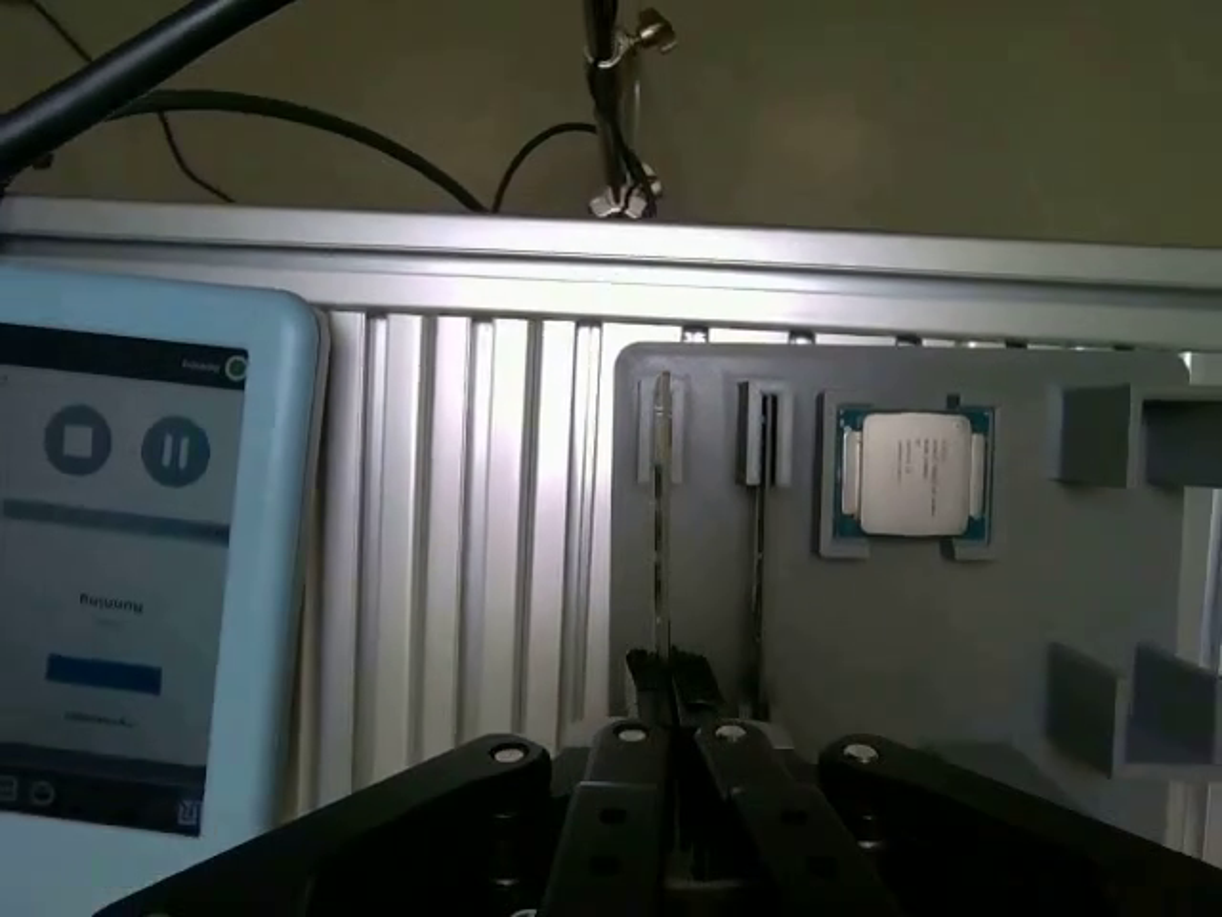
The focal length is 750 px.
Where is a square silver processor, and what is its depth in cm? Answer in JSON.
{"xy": [913, 467], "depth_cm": 25.8}
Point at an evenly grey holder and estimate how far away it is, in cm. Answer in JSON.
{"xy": [1152, 721], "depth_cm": 26.3}
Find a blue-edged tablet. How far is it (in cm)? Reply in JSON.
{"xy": [159, 400], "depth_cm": 24.9}
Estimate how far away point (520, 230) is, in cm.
27.9
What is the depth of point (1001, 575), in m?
0.272
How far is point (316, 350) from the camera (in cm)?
25.1
